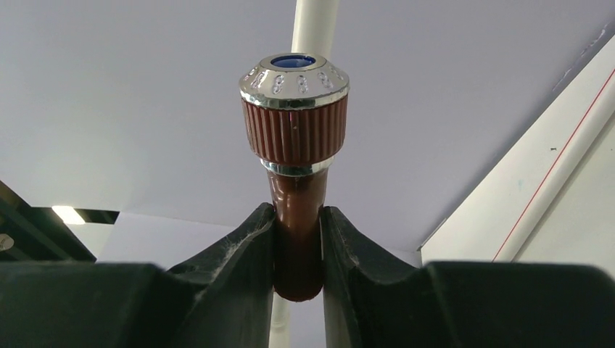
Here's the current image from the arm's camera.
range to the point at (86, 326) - 2.9 cm
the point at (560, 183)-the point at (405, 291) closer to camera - The point at (405, 291)
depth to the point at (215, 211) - 90.0 cm
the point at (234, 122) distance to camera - 62.2 cm
